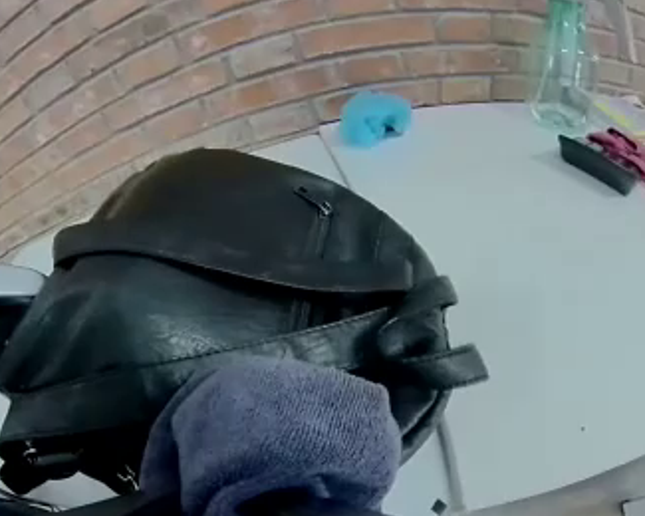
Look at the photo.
The estimated depth of the backpack at (233, 294) from the camera is 166 mm.
distance from the blue-grey cloth at (260, 455) to the backpack at (233, 294) is roughly 107 mm
The surface at (407, 217) has a depth from the camera of 377 mm.
Checking the blue-grey cloth at (260, 455) against the surface at (34, 187), the farther from the camera turns out to be the surface at (34, 187).
Between the surface at (159, 98) and the surface at (12, 421), the lens is nearest to the surface at (12, 421).
Of the surface at (411, 231) and the surface at (163, 312), the one nearer the lens is the surface at (163, 312).
The distance from the camera to the surface at (203, 431) is 78 mm.
